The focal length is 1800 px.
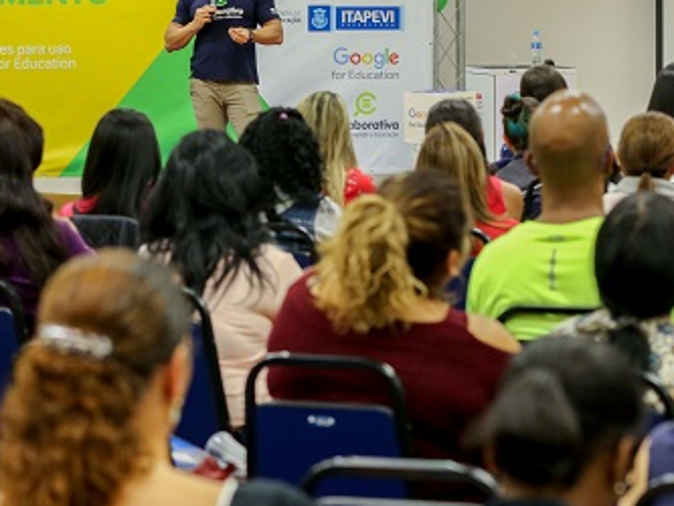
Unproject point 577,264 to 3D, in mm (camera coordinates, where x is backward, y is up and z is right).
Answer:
(-4272, -27, 574)

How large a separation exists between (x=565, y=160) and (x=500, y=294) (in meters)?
0.42

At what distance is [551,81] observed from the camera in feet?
26.3

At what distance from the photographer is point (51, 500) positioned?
2.24 metres

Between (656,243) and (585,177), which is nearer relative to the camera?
(656,243)

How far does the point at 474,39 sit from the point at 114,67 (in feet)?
8.71

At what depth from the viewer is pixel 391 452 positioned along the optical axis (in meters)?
3.42

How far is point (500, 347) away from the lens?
3.59m

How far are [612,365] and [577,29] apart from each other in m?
10.4

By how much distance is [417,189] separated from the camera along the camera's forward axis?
383cm

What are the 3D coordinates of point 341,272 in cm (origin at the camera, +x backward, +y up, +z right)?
(-369, -4, 1)

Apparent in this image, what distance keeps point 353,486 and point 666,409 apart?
61 centimetres

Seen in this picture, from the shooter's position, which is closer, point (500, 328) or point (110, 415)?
point (110, 415)

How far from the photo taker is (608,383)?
2.25 m

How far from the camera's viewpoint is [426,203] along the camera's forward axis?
3783 mm

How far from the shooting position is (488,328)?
3.61 m

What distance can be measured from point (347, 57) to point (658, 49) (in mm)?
2289

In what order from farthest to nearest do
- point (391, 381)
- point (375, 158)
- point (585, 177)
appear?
point (375, 158)
point (585, 177)
point (391, 381)

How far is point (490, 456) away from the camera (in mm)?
2185

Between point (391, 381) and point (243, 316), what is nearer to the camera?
point (391, 381)

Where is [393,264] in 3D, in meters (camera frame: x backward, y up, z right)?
(-3.62, -0.02, 0.11)

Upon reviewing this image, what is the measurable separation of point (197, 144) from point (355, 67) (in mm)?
6429

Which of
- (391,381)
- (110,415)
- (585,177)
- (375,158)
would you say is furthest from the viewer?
(375,158)
